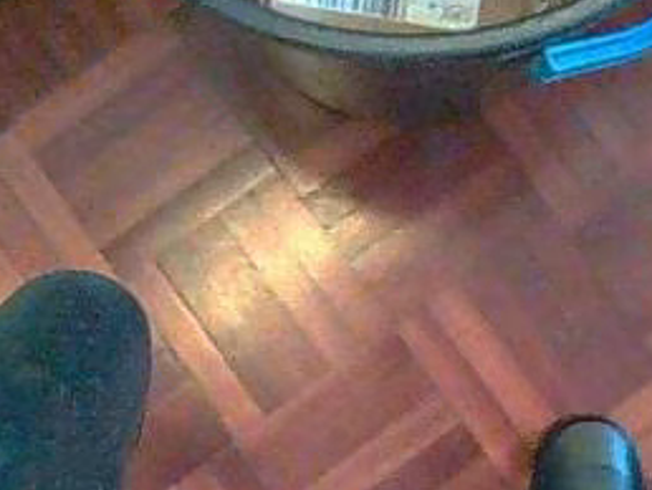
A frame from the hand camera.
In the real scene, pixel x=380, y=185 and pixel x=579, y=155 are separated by 13 centimetres, point to point.
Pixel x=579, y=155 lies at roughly 63 centimetres from the camera.
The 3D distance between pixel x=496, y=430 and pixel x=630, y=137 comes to 20 centimetres.
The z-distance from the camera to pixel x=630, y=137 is 63 centimetres.
